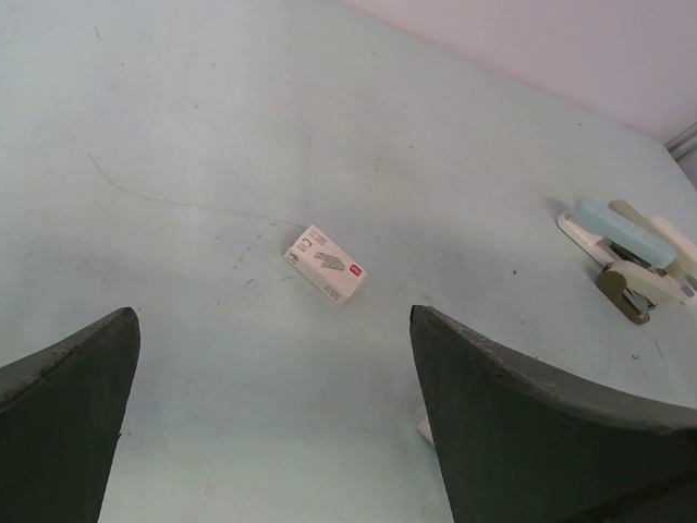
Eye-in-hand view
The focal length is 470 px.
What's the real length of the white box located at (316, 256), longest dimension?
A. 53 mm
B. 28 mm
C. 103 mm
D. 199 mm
A. 53 mm
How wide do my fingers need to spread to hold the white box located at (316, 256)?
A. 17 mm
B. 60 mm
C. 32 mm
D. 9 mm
C. 32 mm
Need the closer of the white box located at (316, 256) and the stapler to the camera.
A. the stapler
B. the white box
B. the white box
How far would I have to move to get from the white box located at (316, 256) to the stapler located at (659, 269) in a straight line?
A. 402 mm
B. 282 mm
A. 402 mm
